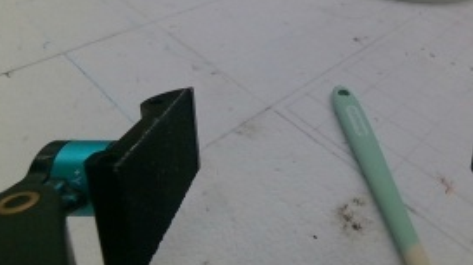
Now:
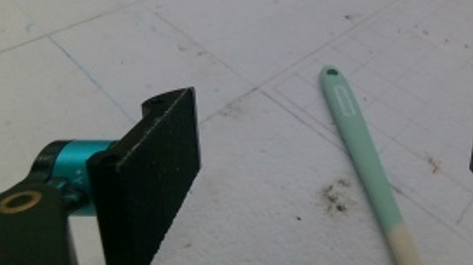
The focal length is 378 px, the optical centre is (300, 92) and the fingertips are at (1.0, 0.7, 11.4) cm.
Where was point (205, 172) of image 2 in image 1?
[220, 188]
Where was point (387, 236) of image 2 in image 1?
[404, 256]
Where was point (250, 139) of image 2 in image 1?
[264, 157]
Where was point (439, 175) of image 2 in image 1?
[452, 195]
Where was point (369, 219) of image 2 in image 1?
[385, 238]
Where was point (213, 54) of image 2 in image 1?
[227, 74]
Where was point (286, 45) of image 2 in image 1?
[297, 66]
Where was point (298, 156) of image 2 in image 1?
[313, 175]
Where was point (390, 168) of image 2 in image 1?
[404, 188]
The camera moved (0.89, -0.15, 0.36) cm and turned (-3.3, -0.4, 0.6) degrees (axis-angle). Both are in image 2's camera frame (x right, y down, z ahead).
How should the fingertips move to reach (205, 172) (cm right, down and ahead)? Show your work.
In image 1: (220, 188)
Lens distortion: small
With the camera's turn undone = (220, 188) rotated by (3.3, 0.4, -0.6) degrees = (225, 166)
Shift in x = 225 - 205 = 20 px
Pixels from centre = 225 - 300 = -75 px
Depth = (focal length × move right - pixels from centre × move ahead) / shift = (378 × 0.89 - (-75) × 0.36) / 20 = (336.42 - (-27)) / 20 = 363.42 / 20 = 18.2 cm
Right of the camera = (x - centre x) × depth / focal length = (205 - 300) × 18.2 / 378 = -4.6 cm
Down from the camera = (y - centre y) × depth / focal length = (172 - 92) × 18.2 / 378 = 3.9 cm
From the fingertips = (right, down, depth) - fingertips = (-4.6, 3.9, 18.2) - (1.0, 0.7, 11.4) = (-5.6, 3.2, 6.8) cm
Is that point where the fingertips would close? no
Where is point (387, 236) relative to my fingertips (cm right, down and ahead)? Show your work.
In image 1: (404, 256)
Lens distortion: small
With the camera's turn undone = (404, 256) rotated by (3.3, 0.4, -0.6) degrees = (406, 230)
Shift in x = 406 - 387 = 19 px
Pixels from centre = 406 - 300 = 106 px
Depth = (focal length × move right - pixels from centre × move ahead) / shift = (378 × 0.89 - 106 × 0.36) / 19 = (336.42 - 38.16) / 19 = 298.26 / 19 = 15.7 cm
Right of the camera = (x - centre x) × depth / focal length = (387 - 300) × 15.7 / 378 = 3.6 cm
Down from the camera = (y - centre y) × depth / focal length = (236 - 92) × 15.7 / 378 = 6.0 cm
From the fingertips = (right, down, depth) - fingertips = (3.6, 6.0, 15.7) - (1.0, 0.7, 11.4) = (2.6, 5.3, 4.3) cm
Is that point where the fingertips would close? no
